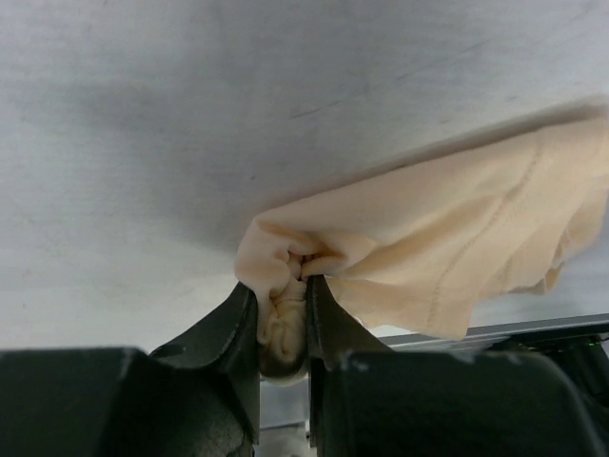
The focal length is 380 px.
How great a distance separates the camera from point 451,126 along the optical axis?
4.13 inches

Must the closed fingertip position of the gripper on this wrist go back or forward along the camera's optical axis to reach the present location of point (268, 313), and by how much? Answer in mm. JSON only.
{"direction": "back", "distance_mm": 28}

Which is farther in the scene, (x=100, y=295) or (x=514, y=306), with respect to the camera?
(x=514, y=306)

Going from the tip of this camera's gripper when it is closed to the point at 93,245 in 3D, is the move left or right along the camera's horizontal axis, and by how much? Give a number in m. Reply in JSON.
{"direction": "left", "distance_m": 0.065}

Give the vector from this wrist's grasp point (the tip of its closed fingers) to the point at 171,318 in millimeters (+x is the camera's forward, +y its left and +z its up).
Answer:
(41, 62, -26)

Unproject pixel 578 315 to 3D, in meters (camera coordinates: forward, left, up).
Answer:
(0.351, -0.261, -0.078)

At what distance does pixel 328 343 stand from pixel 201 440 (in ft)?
0.104

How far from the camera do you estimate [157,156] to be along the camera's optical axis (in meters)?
0.096

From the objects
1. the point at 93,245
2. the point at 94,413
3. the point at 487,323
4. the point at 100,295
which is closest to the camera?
the point at 94,413

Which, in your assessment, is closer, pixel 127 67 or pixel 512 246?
pixel 127 67

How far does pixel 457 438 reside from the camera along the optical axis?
0.095ft

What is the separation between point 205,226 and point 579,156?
0.398 ft

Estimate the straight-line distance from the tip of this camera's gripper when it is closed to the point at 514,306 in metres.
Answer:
0.219

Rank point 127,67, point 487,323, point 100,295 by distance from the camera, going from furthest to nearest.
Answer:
point 487,323 → point 100,295 → point 127,67

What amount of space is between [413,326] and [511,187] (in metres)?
0.073

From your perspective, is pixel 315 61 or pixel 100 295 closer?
pixel 315 61

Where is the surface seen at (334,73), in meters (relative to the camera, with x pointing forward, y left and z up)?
(0.084, -0.007, 0.036)

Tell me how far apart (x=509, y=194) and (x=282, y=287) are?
8.1cm

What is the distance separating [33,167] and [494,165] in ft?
0.415

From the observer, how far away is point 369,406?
31 mm

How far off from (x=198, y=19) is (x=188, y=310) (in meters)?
0.145

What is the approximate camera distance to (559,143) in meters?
0.110

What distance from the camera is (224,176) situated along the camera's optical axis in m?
0.107

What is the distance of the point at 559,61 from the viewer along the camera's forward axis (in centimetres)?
9.1

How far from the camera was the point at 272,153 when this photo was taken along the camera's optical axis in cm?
10.2

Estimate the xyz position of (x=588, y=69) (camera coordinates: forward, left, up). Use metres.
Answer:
(0.095, -0.074, 0.042)

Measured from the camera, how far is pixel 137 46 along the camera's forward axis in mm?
71
